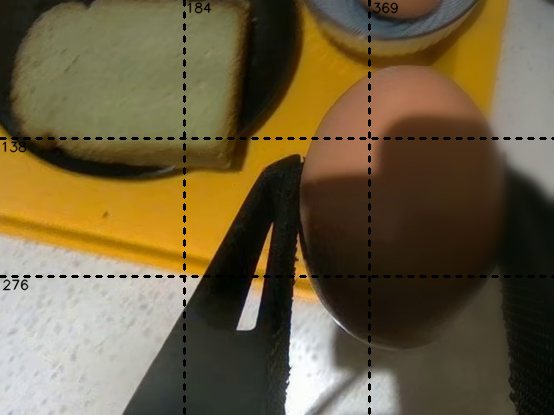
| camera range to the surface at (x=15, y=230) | 0.33 m |
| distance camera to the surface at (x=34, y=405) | 0.32 m |
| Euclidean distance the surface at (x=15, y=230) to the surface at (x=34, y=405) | 0.10 m |
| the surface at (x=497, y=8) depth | 0.31 m |
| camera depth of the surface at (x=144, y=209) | 0.34 m |
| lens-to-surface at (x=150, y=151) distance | 0.31 m |
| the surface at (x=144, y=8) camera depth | 0.33 m |
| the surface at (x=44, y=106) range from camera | 0.33 m |
